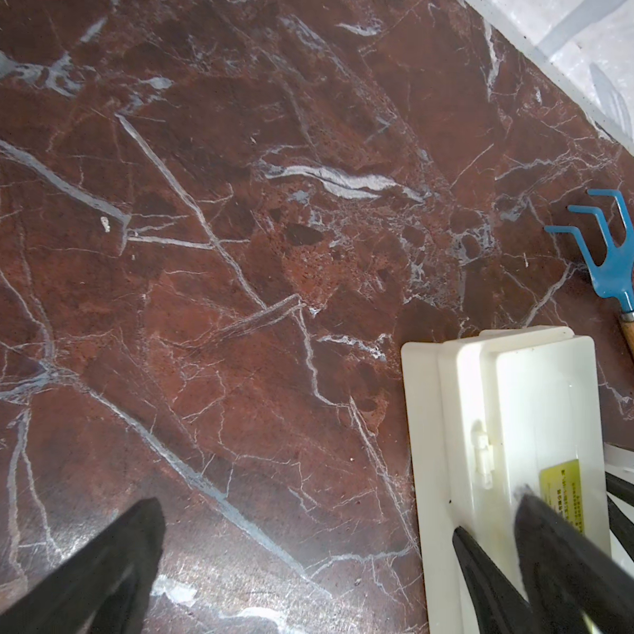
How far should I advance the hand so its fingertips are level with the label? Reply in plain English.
Estimated 8.0 cm.
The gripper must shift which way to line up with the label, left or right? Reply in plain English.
I'm going with right.
